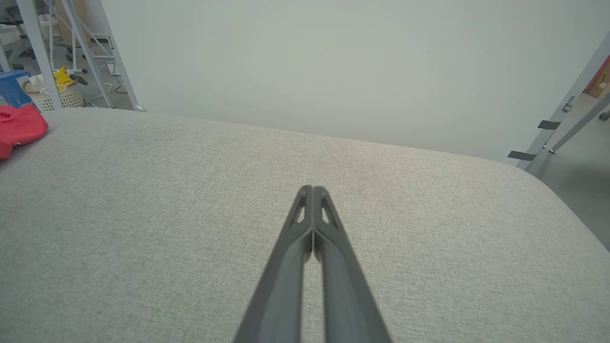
whats closer to the camera the spot at pixel (374,254) or the spot at pixel (112,33)
Answer: spot at pixel (374,254)
Let me know the depth of the spot at pixel (174,181). Measure in millimetres.
Answer: 310
From the camera's point of view, which is nearer: the spot at pixel (540,232) or the spot at pixel (317,76)?
Answer: spot at pixel (540,232)
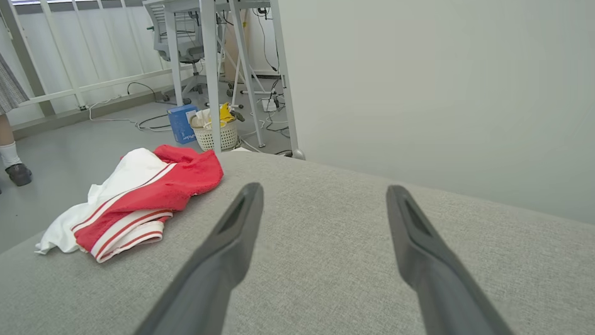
whats closer to the camera the spot at pixel (378,54) or the spot at pixel (158,184)
Answer: spot at pixel (158,184)
Let me know the depth of the spot at pixel (17,314). Measure in millimetres.
Answer: 316
From the camera's point of view, which is nearer: the spot at pixel (134,128) or the spot at pixel (72,220)?
Answer: spot at pixel (72,220)
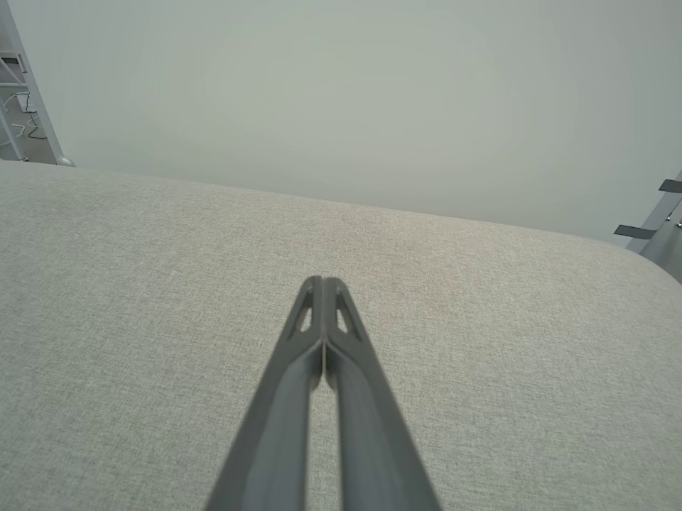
whats closer to the camera the spot at pixel (258,230) or the spot at pixel (263,28)
Answer: spot at pixel (258,230)
Let me know the depth of the spot at pixel (577,42). Measure in millimetres.
Answer: 483
From the camera's point of view, which is nearer: the spot at pixel (118,23) or the spot at pixel (398,263)?
Answer: spot at pixel (398,263)
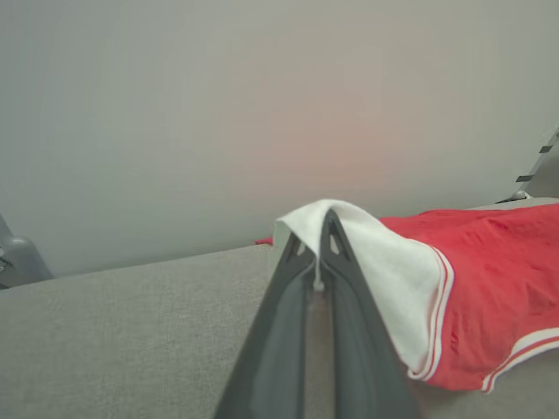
whats closer to the camera the spot at pixel (139,390) or the spot at pixel (466,46)
Answer: spot at pixel (139,390)
Let me know the depth of the spot at pixel (202,378). Measure in millimetres.
Answer: 236
From the camera's point of view, which is nearer: the spot at pixel (522,69) or the spot at pixel (83,359)?
Answer: spot at pixel (83,359)
